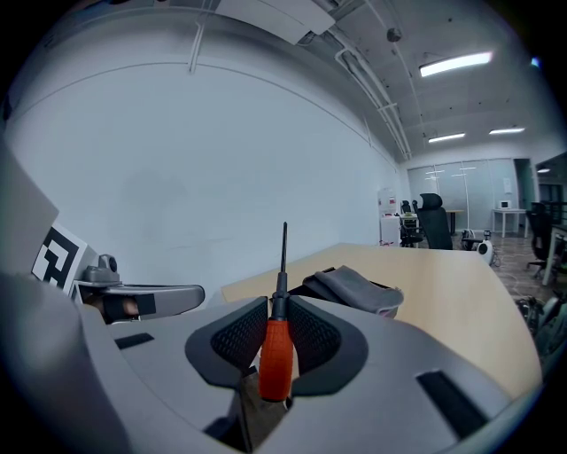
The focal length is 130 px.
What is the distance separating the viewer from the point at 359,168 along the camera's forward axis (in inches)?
54.73

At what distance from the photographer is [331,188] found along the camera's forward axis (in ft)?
3.443

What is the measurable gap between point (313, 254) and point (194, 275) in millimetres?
719

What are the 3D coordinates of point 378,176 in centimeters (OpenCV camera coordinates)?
(152.8, -81.6, 181.6)

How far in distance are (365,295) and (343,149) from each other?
1.411 m

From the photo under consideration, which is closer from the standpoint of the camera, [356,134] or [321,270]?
[321,270]

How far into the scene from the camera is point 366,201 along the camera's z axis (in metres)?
1.472

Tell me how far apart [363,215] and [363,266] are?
41.90 inches

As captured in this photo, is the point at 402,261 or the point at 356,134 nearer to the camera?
the point at 402,261

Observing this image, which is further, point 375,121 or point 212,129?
point 375,121

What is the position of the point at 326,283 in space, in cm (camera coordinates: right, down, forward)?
(11.9, 15.6, 35.0)

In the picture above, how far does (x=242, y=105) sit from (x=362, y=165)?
1516 millimetres

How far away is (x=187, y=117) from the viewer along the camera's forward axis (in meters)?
0.450

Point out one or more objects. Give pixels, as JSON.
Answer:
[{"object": "screwdriver", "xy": [276, 355]}]

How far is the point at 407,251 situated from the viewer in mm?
593

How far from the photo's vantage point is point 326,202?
100.5 cm

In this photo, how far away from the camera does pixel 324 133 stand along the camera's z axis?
1032 millimetres

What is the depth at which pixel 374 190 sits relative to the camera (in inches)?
65.37
